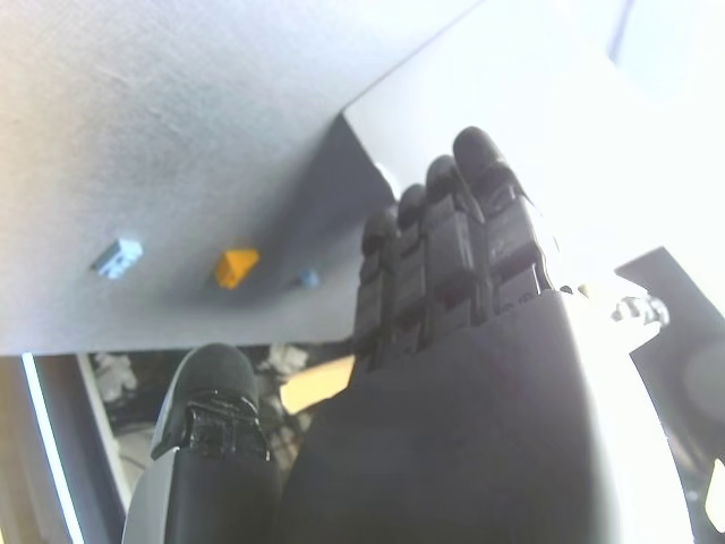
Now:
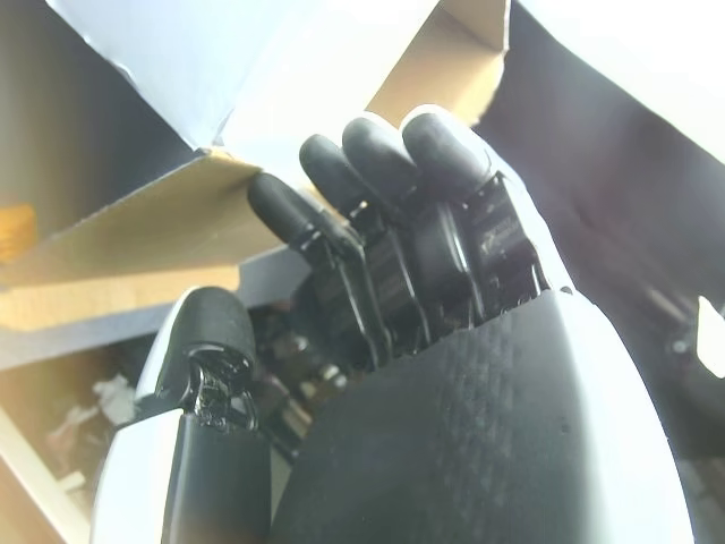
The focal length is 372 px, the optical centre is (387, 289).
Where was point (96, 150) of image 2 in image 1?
[309, 220]
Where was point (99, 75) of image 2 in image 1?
[340, 182]
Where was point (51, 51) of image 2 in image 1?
[327, 167]
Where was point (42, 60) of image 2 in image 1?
[320, 171]
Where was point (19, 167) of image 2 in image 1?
[266, 223]
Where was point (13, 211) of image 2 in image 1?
[242, 246]
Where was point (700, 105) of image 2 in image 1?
out of view
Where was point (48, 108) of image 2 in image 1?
[303, 195]
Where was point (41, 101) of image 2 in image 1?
[303, 191]
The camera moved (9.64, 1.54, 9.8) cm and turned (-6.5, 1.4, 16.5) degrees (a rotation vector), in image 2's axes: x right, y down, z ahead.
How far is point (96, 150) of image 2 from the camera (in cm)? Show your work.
Same point in image 1: (309, 220)
Lens distortion: small
Without the rotation = (309, 220) rotated by (6.5, -1.4, -16.5) degrees = (274, 203)
Parallax in x = 274 - 96 = 178 px
Pixels from centre = 274 - 387 = -113 px
Depth = (focal length * move right - pixels from centre * move ahead) / parallax = (372 * 9.64 - (-113) * 9.8) / 178 = (3586.08 - (-1107.4)) / 178 = 4693.48 / 178 = 26.4 cm
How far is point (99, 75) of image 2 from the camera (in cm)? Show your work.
Same point in image 1: (340, 182)
Lens distortion: small
Without the rotation = (340, 182) rotated by (6.5, -1.4, -16.5) degrees = (293, 155)
Parallax in x = 293 - 99 = 194 px
Pixels from centre = 293 - 387 = -94 px
Depth = (focal length * move right - pixels from centre * move ahead) / parallax = (372 * 9.64 - (-94) * 9.8) / 194 = (3586.08 - (-921.2)) / 194 = 4507.28 / 194 = 23.2 cm
